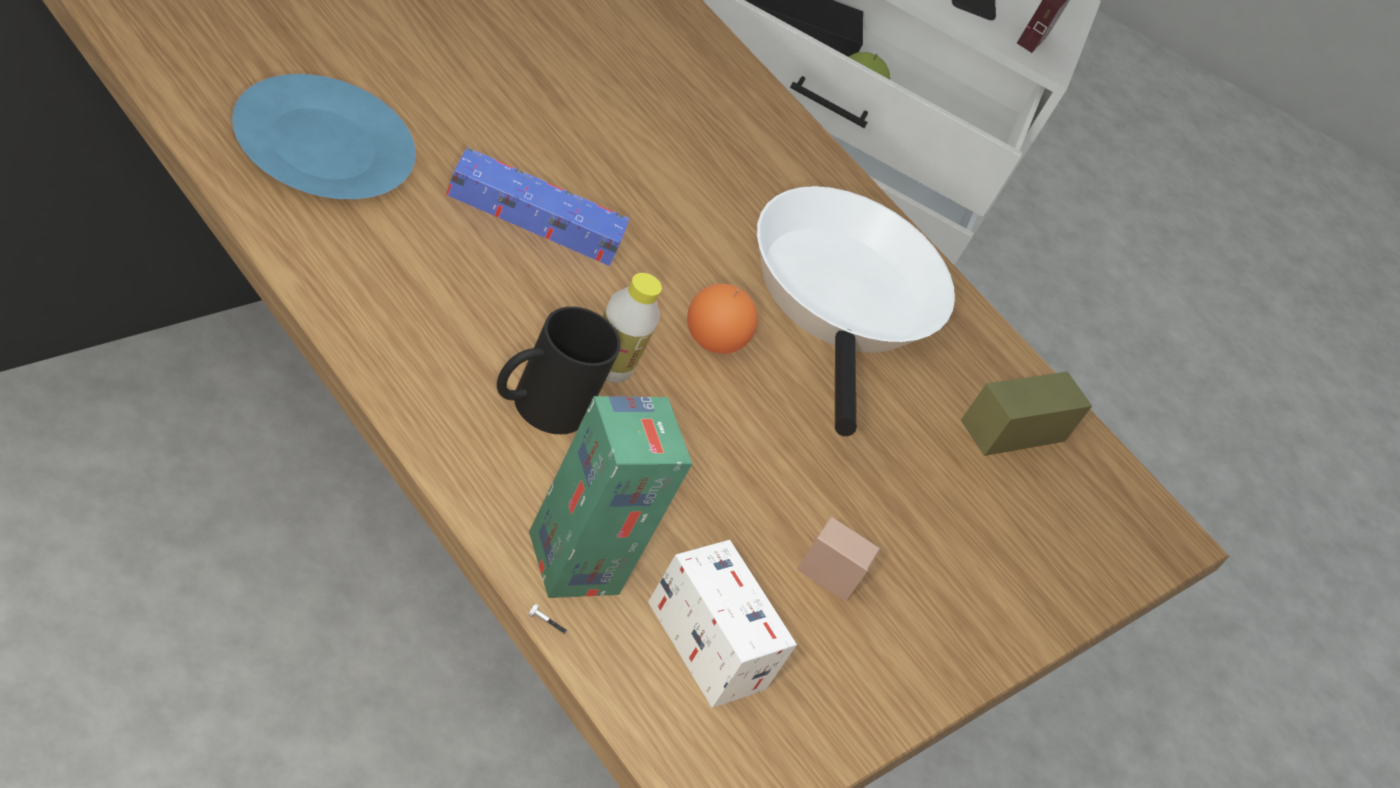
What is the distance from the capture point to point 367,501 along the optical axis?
2.77m

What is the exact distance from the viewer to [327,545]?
2691 millimetres

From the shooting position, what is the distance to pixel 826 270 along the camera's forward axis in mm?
2074

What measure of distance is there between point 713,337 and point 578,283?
157 millimetres

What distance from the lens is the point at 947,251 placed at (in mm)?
2807

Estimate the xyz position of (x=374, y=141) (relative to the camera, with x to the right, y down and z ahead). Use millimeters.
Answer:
(-345, -268, 1941)

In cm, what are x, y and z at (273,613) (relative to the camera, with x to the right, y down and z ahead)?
(-60.1, 31.0, 258.0)

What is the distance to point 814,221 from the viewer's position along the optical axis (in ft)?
6.94

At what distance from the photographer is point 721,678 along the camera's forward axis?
5.216 ft

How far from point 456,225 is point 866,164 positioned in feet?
4.11

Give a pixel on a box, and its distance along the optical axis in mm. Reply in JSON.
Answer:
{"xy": [609, 495], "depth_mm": 1528}

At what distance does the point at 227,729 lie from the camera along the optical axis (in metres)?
2.43

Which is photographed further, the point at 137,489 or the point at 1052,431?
the point at 137,489

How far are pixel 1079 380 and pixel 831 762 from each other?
2.12 metres

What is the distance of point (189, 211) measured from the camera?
268.4 cm

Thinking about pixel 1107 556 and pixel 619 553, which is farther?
pixel 1107 556

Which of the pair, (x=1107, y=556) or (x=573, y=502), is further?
(x=1107, y=556)

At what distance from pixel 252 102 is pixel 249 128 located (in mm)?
41
